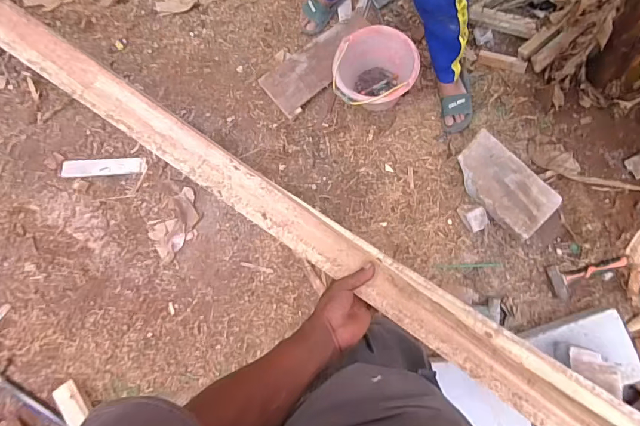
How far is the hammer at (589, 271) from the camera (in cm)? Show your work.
Opposite edges: (546, 274), (628, 263)
True size across the line of sight: about 27.3 cm
Apparent size = sqrt((628 - 546)^2 + (274 - 263)^2) = 83 px
Focal length: about 400 px
Depth = focal length * true size / apparent size = 400 * 27.3 / 83 = 131.6 cm
